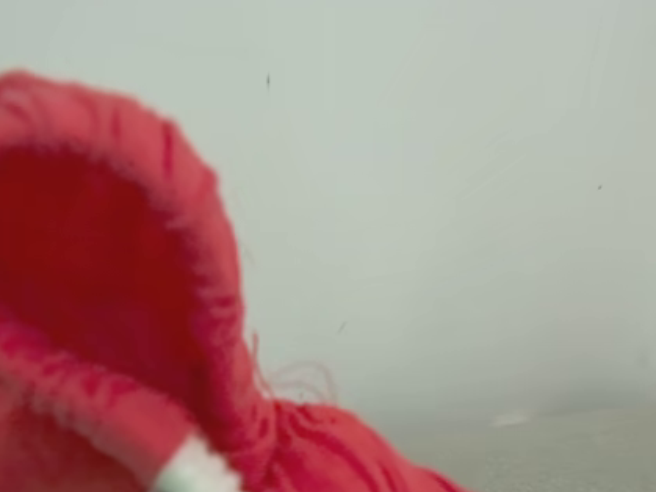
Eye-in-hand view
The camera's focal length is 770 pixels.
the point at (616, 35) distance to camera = 96.8 cm
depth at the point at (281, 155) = 77.1 cm
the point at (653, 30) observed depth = 100.1 cm
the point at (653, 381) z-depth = 137.9 cm
